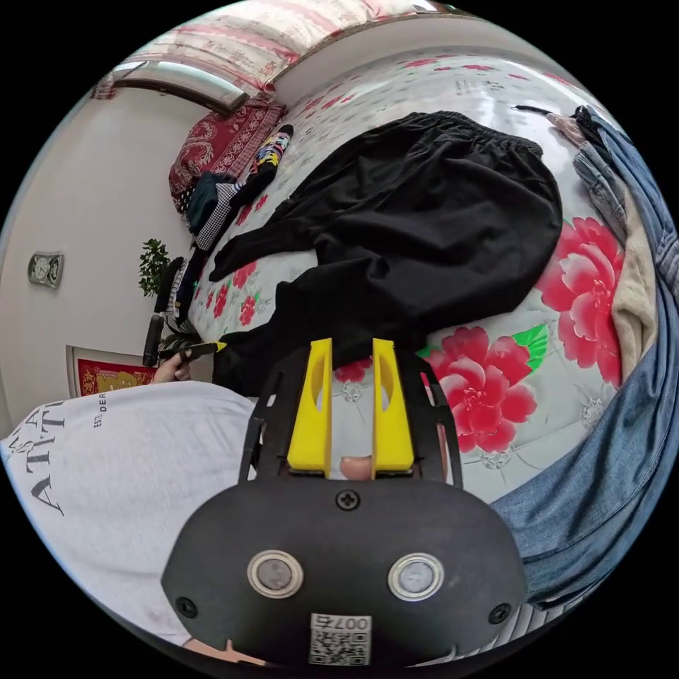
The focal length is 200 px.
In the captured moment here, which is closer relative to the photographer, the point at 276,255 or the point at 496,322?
the point at 496,322

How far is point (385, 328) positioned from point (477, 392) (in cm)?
10.3

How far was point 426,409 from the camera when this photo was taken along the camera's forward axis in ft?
0.243

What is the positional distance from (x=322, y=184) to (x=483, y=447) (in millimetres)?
475

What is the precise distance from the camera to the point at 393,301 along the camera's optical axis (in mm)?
169

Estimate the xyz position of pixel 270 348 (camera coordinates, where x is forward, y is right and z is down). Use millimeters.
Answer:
(317, -117, 2)

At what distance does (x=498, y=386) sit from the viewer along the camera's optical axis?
5.44 inches

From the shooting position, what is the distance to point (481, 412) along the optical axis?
0.471ft

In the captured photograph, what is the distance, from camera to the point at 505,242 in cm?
13.3

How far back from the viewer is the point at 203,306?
0.673 metres

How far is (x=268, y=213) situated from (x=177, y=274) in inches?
27.23

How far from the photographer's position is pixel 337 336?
0.741ft

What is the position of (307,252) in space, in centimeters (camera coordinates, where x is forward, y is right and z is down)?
(30.8, -5.7, -15.7)

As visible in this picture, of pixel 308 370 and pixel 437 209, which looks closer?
pixel 308 370

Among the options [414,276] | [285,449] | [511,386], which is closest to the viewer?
[285,449]

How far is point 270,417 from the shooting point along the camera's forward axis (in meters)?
0.073

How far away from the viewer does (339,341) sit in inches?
8.82

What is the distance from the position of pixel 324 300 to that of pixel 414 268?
103mm

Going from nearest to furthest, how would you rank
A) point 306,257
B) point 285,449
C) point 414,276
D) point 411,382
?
point 285,449 → point 411,382 → point 414,276 → point 306,257

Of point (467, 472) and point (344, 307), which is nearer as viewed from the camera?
point (467, 472)

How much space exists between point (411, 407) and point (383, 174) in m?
0.326

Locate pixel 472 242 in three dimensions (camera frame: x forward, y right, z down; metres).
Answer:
(0.152, 0.127, -0.101)

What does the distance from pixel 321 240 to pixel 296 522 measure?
29.0cm
